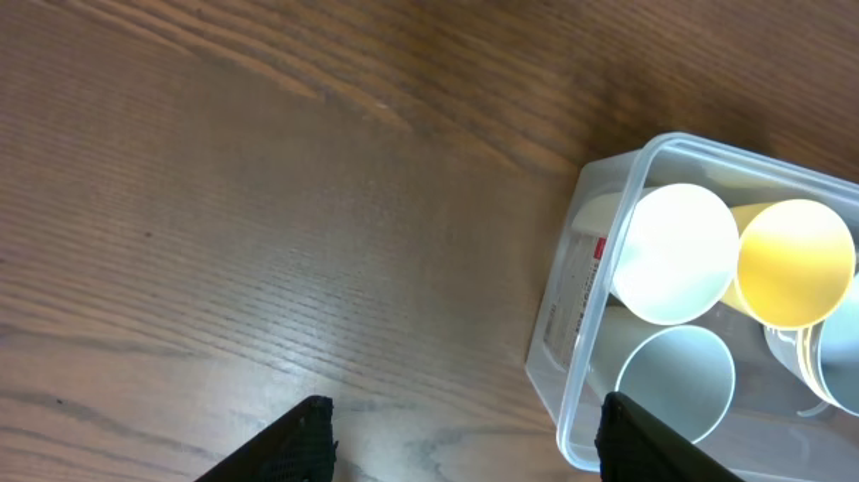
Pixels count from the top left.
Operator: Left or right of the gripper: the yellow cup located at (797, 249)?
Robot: Right
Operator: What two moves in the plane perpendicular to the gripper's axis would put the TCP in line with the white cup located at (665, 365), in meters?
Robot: 0.134 meters right, then 0.119 meters down
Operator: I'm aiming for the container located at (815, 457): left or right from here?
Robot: Right
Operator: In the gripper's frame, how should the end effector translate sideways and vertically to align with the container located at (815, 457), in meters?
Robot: 0.283 meters right, then 0.228 meters down
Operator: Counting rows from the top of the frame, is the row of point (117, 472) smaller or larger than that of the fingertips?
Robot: Larger
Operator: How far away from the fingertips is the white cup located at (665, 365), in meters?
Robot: 0.241 meters
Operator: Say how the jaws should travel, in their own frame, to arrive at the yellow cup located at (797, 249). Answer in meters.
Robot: 0.205 meters right, then 0.045 meters down, then 0.177 meters forward
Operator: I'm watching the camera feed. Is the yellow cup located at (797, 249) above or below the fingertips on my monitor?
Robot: Above
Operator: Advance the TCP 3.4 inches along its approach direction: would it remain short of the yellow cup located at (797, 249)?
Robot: Yep
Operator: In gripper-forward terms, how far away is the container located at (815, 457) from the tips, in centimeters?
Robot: 18.2 centimeters
